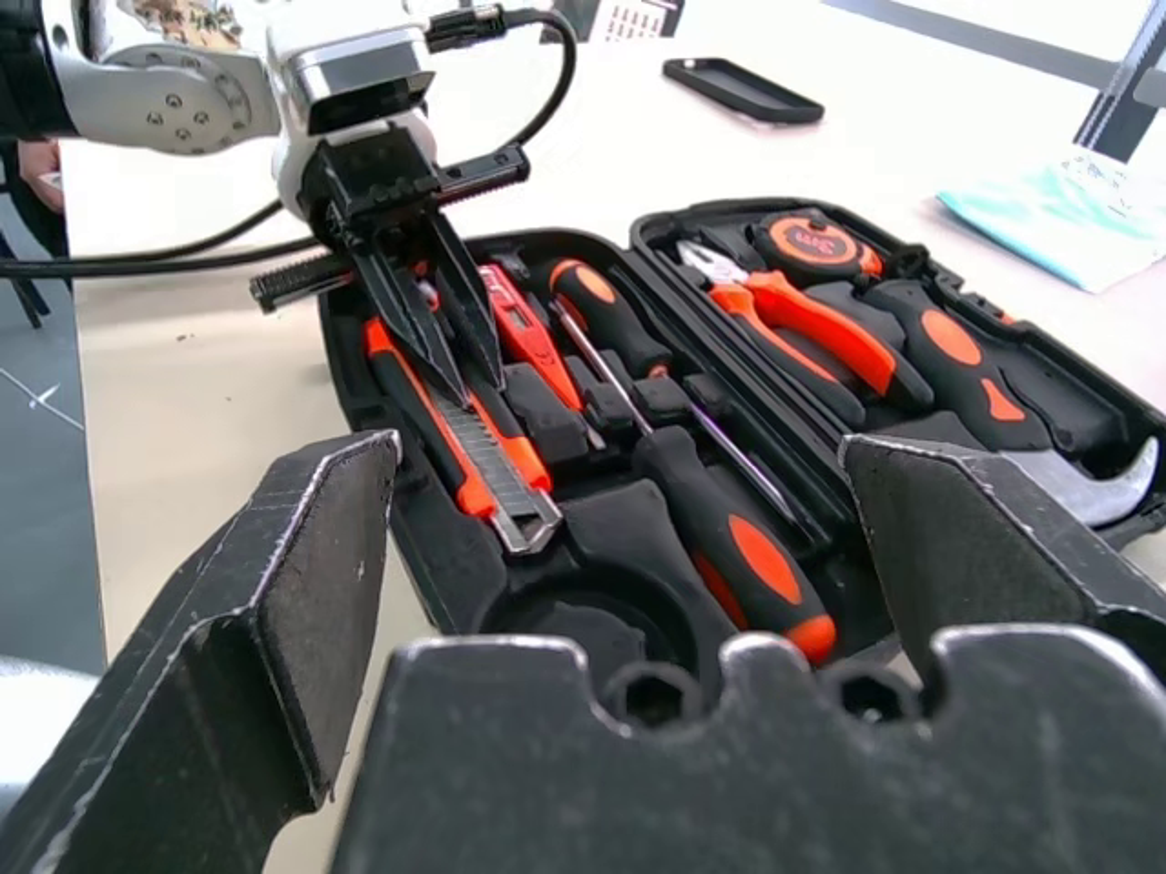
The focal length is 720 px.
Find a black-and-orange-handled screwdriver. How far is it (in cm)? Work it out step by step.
Location: (609, 319)
Opposite edges: (590, 337), (628, 303)
Span in the image = sqrt((628 - 590)**2 + (337 - 303)**2) = 51 px
Real span ~ 2.2 cm
Depth = focal length * real span / span in the image = 720 * 2.2 / 51 = 31.1 cm
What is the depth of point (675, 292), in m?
0.317
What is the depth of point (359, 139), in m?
0.247
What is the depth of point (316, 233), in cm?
27.1
